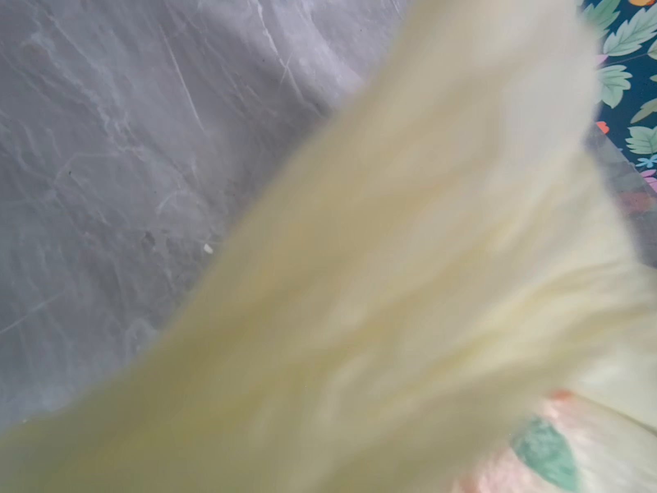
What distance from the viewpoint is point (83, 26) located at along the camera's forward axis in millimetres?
145

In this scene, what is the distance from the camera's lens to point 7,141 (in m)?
0.12

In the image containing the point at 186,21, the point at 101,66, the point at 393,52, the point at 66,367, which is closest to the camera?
the point at 66,367

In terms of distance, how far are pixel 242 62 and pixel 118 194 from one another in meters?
0.12

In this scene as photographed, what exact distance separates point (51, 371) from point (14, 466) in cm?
3.4

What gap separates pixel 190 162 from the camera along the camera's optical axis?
16.0cm

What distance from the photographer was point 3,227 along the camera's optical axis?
0.387 feet

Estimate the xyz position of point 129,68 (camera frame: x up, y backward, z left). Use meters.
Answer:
(0.095, -0.153, 0.114)

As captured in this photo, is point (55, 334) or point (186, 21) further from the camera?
point (186, 21)

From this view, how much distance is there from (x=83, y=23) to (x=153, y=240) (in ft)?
0.39

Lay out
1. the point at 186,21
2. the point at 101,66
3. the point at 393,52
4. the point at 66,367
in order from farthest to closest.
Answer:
the point at 393,52
the point at 186,21
the point at 101,66
the point at 66,367

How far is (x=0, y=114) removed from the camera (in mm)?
123

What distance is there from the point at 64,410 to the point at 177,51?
7.51 inches

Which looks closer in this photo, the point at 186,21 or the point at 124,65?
the point at 124,65

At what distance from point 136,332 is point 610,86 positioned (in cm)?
65.3

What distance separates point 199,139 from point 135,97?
0.04 meters

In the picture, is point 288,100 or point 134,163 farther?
point 288,100

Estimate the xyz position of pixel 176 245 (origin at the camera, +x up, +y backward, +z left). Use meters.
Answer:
(0.000, -0.150, 0.086)

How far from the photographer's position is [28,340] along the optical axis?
116 mm

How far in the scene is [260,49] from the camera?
194 millimetres

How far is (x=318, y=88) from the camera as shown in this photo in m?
0.21

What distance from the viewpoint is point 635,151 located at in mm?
506

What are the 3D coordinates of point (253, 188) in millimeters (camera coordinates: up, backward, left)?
(35, -176, 49)
